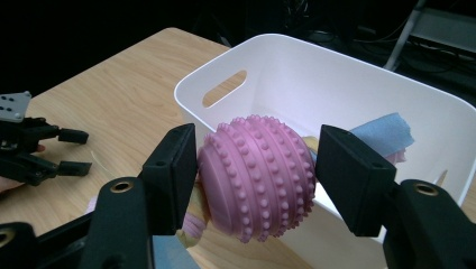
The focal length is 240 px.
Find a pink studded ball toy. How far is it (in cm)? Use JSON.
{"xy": [255, 176], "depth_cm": 9.0}
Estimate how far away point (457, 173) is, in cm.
19.6
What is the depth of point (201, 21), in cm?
147.0
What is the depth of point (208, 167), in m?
0.097
